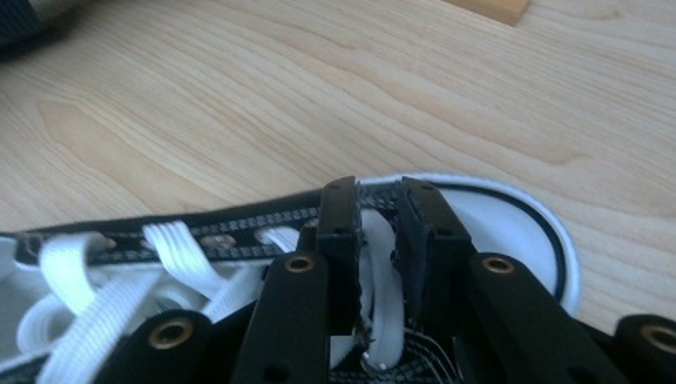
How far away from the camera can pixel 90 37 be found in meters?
0.24

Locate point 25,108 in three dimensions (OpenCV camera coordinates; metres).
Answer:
(-0.190, -0.051, 0.220)

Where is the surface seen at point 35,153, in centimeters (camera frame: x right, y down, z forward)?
(-17.3, -2.2, 20.7)

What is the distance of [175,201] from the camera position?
0.19 metres

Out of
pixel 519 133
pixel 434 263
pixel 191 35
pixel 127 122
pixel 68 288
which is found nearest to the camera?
pixel 434 263

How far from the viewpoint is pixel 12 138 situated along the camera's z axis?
213mm

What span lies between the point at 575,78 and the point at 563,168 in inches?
2.20

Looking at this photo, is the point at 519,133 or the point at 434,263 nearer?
the point at 434,263

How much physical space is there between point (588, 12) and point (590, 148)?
0.09 meters

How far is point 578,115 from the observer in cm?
18.3

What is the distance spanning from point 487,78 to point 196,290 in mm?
178

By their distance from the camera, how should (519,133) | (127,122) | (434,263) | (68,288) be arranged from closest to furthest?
(434,263) < (68,288) < (519,133) < (127,122)

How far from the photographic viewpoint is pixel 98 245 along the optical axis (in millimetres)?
114

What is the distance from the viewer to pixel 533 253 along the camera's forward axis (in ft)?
0.51

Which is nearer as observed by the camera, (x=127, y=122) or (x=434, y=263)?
(x=434, y=263)

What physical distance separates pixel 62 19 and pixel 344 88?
0.679 feet

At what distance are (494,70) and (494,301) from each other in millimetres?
172

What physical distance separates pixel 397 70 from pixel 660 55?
140 millimetres

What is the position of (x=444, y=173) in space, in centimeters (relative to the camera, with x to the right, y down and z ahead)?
(5.2, -0.9, 17.6)

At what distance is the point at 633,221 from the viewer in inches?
6.33

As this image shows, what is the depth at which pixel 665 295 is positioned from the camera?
14.9cm

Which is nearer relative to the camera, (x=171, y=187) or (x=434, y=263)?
(x=434, y=263)

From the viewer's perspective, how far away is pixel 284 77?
210 mm
